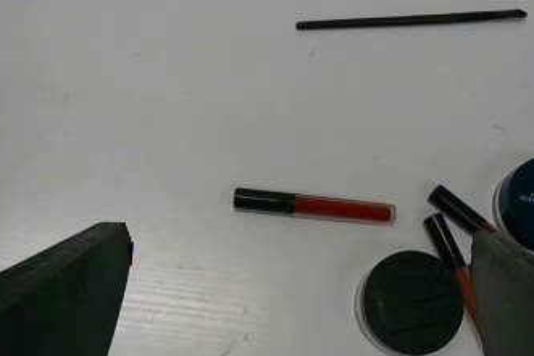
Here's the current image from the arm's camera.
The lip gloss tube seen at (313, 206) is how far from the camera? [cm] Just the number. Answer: 40.4
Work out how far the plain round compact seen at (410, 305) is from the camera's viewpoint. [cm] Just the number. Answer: 37.4
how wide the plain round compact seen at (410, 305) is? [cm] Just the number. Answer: 6.3
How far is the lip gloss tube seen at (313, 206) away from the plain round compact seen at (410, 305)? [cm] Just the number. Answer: 8.6
